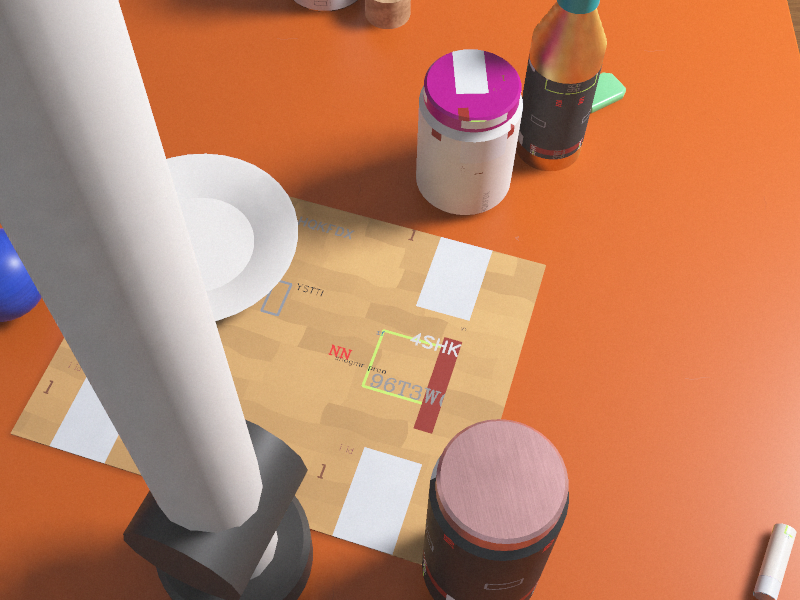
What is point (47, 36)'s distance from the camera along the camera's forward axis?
0.819 ft

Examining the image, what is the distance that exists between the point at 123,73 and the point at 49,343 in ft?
1.651

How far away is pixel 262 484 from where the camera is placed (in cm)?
55.7

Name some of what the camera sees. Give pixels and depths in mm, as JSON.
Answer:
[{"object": "jar", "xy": [468, 131], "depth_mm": 723}]

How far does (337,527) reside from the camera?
2.211 feet

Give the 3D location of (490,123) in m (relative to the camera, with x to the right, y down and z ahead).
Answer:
(0.063, -0.123, 0.718)

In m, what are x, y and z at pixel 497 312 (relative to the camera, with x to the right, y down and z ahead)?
(0.072, 0.009, 0.761)

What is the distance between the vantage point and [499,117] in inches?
28.24

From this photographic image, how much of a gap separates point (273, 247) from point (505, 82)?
21.0cm

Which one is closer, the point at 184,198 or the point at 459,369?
the point at 459,369

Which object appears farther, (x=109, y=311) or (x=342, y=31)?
(x=342, y=31)

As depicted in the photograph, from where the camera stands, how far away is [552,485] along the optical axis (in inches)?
20.78

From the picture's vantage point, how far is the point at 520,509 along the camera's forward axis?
52.1cm

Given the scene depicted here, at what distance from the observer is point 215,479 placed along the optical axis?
19.17 inches

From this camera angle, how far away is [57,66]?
0.847ft

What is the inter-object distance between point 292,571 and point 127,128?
15.47 inches

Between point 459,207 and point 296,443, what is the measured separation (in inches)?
8.82

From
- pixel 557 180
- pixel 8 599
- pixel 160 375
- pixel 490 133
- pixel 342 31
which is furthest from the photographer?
pixel 342 31
